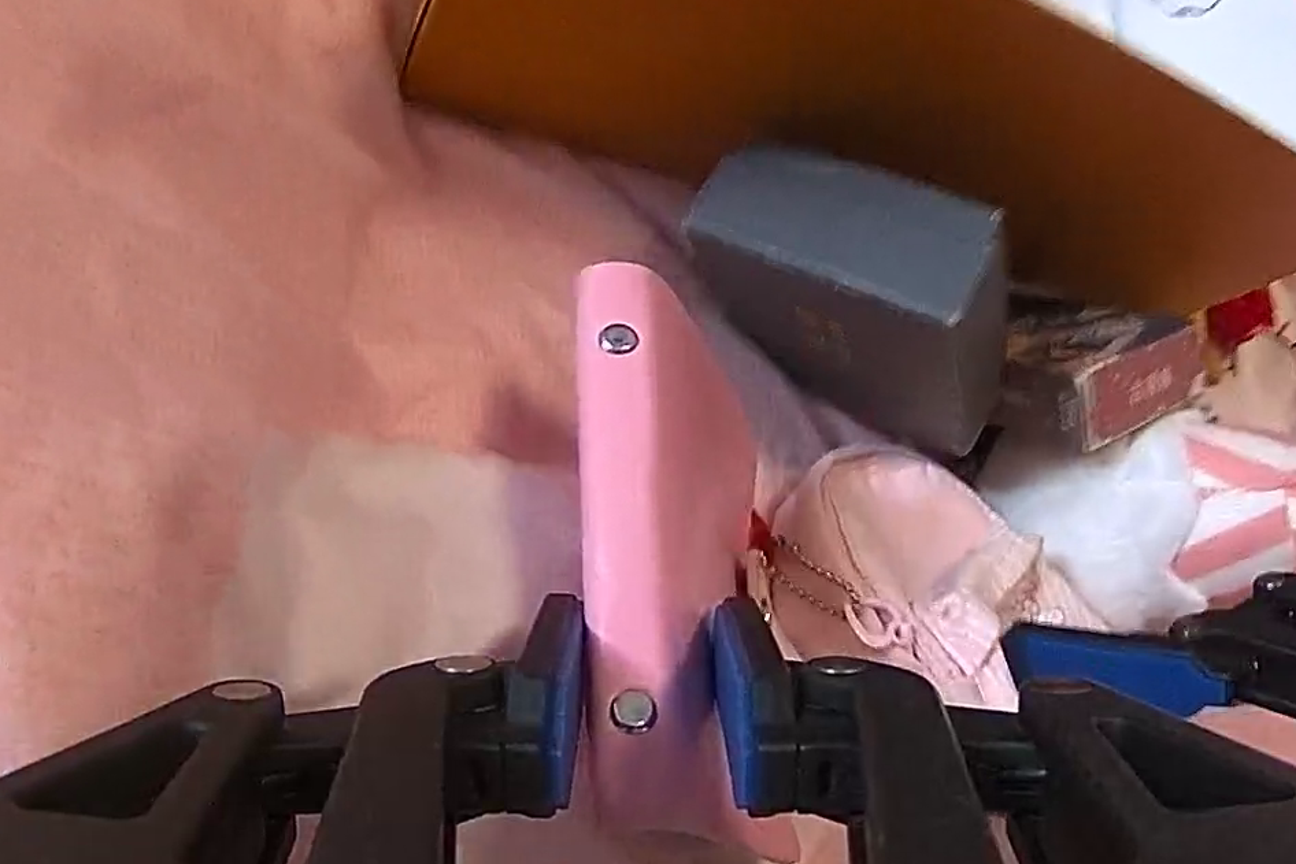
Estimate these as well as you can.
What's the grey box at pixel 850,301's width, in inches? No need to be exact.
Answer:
Roughly 3 in.
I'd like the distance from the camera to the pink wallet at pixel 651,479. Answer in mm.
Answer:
Looks like 150 mm.
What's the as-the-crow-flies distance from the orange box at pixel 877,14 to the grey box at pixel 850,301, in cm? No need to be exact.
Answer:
I get 7 cm.
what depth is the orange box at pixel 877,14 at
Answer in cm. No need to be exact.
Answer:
21 cm, roughly.
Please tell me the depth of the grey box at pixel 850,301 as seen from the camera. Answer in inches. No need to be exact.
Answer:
It's roughly 9 in from the lens.
